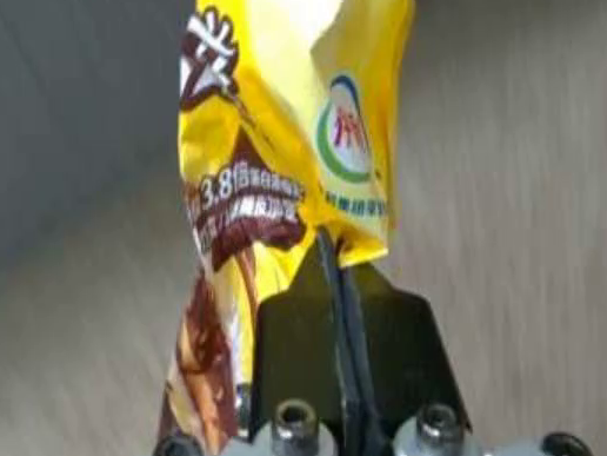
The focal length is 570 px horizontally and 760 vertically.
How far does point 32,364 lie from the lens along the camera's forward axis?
0.366m

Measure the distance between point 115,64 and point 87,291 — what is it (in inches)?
4.67

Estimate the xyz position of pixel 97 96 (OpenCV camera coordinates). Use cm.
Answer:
(-12.1, -5.7, 34.4)

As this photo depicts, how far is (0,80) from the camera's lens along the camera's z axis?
0.314 metres

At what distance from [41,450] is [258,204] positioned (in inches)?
10.53

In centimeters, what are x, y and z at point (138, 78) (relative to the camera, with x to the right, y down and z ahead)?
(-9.8, -6.6, 35.0)

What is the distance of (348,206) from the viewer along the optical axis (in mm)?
135

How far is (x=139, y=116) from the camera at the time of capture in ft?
1.198

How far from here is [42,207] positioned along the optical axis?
1.211ft

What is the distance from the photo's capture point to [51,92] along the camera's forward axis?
33.1 centimetres

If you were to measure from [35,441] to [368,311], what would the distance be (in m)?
0.294

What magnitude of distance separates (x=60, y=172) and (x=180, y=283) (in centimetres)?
9.0

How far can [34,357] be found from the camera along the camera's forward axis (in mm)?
368

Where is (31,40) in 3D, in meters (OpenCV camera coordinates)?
(-0.143, -0.073, 0.309)

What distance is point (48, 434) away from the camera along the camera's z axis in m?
0.341

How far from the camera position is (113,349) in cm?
36.1
